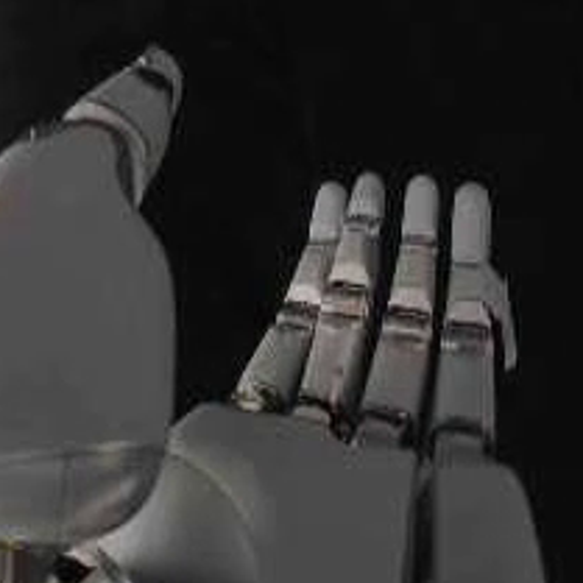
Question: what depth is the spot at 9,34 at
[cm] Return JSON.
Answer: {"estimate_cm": 76.8}

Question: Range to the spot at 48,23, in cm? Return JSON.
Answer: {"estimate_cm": 72.8}

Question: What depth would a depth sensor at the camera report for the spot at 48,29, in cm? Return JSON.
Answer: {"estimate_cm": 72.8}

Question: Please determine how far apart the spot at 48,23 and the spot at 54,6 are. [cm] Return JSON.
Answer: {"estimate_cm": 4.0}

